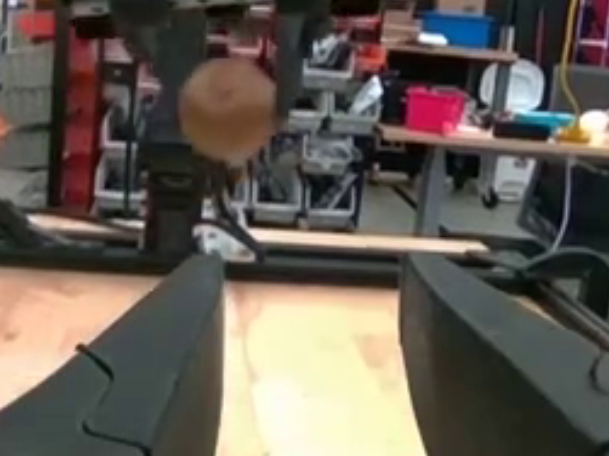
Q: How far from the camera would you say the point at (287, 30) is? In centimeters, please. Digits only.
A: 40.5
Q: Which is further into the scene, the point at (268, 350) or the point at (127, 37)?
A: point at (268, 350)
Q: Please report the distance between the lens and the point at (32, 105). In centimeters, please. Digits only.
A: 264.7
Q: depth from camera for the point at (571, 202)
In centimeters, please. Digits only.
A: 285.6
